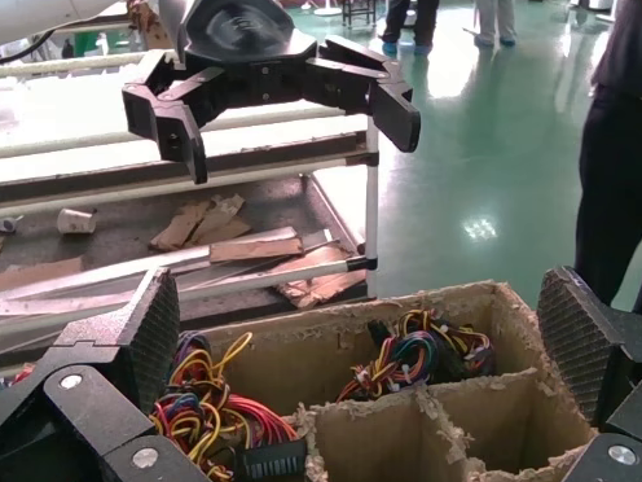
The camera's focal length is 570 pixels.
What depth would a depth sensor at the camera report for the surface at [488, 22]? 4.92 m
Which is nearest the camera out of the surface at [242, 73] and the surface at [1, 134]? the surface at [242, 73]
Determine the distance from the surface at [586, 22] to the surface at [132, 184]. 5.64 m
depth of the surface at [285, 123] 1.20 m
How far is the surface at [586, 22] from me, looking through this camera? 5.46 m
